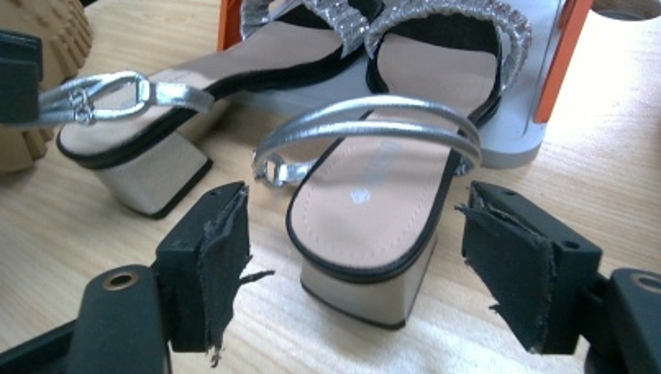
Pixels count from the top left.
(1) From the camera, how far is point (655, 164)? Measure in centimeters. Number only.
Solution: 18.6
(2) From the camera, how far is point (194, 7)? Measure in centimeters. Number only.
Solution: 38.5
(3) From the camera, how far is point (17, 294)? Measure in centimeters. Number only.
Solution: 18.3
(4) From the camera, how far is point (512, 99)? Measure in centimeters. Number only.
Solution: 21.7
